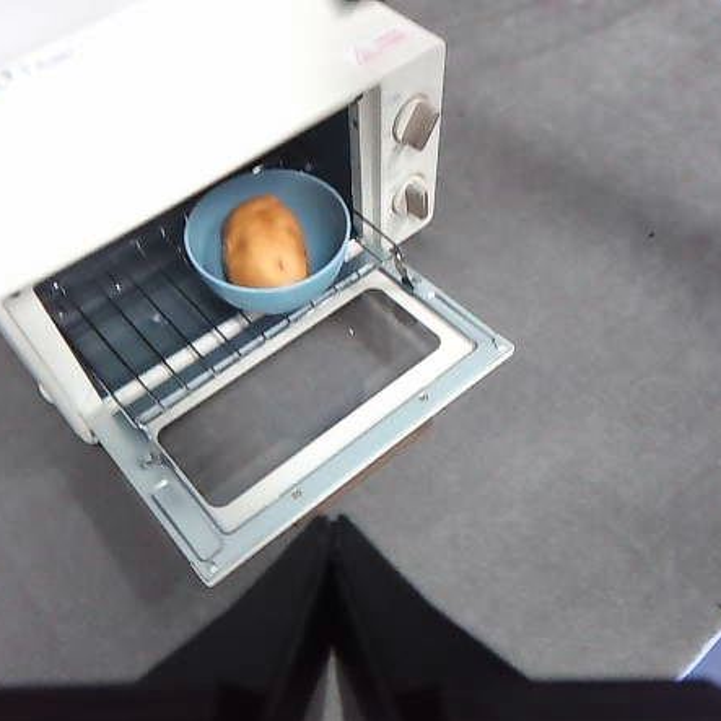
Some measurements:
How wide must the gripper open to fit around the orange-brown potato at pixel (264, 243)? 6.3 cm
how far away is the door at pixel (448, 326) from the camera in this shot 59.1 cm
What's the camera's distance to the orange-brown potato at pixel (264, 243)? 55.3 cm
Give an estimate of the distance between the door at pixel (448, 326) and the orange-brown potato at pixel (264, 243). 16.0 cm
